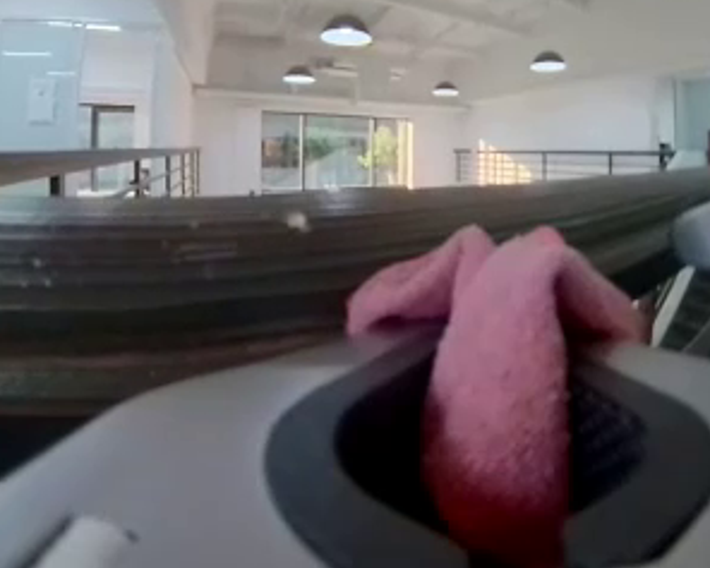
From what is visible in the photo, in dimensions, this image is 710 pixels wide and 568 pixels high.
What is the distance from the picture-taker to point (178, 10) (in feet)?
7.863

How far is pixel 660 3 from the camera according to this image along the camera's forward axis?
107.28 inches

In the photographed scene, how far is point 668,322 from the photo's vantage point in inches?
123.66

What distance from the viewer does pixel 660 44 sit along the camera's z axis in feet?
9.929

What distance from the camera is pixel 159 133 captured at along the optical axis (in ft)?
13.160

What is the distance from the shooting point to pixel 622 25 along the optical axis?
3368 mm

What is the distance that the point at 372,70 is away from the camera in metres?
5.830

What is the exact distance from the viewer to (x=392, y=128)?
652.1cm
